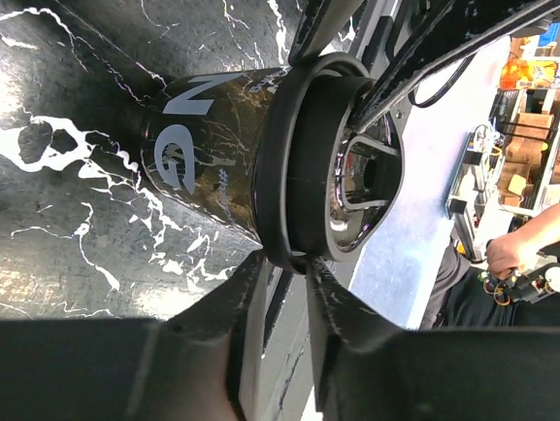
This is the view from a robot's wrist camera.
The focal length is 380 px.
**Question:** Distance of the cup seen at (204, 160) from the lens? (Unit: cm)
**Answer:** ~14.2 cm

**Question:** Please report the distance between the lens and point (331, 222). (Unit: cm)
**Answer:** ~13.3 cm

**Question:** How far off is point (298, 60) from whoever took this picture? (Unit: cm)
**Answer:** ~12.6 cm

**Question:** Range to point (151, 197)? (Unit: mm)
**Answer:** ~201 mm

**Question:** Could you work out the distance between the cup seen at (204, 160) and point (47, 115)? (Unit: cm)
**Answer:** ~6.9 cm

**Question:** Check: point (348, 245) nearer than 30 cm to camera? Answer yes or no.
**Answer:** yes

